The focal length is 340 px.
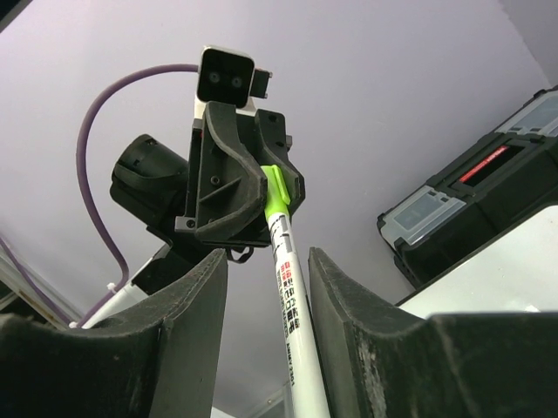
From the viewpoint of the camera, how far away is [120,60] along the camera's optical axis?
0.62 metres

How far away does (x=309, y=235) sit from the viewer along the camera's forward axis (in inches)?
27.95

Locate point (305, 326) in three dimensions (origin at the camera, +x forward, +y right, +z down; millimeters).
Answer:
(111, 8, 38)

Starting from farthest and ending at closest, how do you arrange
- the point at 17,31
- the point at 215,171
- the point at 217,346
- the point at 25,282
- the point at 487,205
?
the point at 25,282 > the point at 17,31 > the point at 487,205 > the point at 215,171 > the point at 217,346

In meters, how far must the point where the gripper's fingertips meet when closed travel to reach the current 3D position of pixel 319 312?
0.06

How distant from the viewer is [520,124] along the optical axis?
570mm

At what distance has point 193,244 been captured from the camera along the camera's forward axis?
1.102ft

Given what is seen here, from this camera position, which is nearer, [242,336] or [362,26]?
[362,26]

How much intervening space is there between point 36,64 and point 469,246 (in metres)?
0.81

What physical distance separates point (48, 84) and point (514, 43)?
2.865 ft

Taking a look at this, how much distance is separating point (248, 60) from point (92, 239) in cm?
59.8

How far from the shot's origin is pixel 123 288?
364 millimetres

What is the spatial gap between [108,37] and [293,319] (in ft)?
2.26

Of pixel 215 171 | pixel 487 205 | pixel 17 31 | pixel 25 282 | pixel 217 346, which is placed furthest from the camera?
pixel 25 282

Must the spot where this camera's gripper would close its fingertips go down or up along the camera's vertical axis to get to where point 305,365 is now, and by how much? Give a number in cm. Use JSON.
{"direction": "down", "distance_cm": 2.6}

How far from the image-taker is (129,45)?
61.8cm

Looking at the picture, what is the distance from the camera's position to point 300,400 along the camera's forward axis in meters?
0.09

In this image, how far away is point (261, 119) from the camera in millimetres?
250

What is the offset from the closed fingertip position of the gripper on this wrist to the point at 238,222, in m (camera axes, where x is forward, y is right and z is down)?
(0.039, -0.017, -0.013)

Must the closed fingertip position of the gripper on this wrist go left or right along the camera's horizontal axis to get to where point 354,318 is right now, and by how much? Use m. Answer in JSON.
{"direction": "right", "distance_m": 0.022}

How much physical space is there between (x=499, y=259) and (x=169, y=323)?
475mm

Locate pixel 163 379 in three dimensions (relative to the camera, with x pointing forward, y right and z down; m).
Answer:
(0.064, -0.022, 0.032)

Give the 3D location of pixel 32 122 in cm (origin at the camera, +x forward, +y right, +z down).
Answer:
(64.7, -47.6, -17.0)

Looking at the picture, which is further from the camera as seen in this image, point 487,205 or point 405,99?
point 405,99

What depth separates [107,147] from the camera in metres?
0.66

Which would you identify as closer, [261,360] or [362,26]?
[362,26]

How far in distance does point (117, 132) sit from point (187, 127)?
13.6cm
